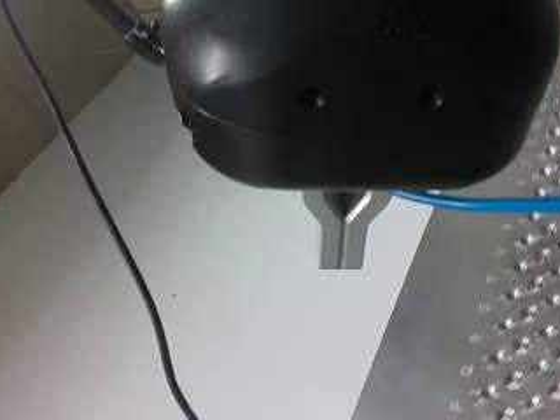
what is the distance from camera to the point at (151,186) minus the distance to the point at (307,314)
About 0.65 m.
depth from camera for the point at (193,244)
About 1.50 m.
Give me the range from the camera to the point at (233,198).
About 1.58 m.
Does the point at (347,368) lie farther from the camera than the point at (30,207)?
No.
is the camera less than 0.58 m away from the point at (126,28)
No.
